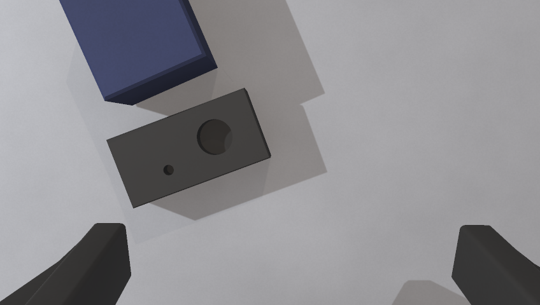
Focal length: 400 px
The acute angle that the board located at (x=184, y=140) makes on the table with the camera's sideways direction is 20 degrees.
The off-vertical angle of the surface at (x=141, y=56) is 90 degrees.
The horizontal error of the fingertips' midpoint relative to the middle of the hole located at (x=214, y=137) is 5 centimetres.
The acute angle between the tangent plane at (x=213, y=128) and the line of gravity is 90 degrees.
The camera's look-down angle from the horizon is 86 degrees.
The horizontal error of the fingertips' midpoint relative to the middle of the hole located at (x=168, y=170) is 6 centimetres.
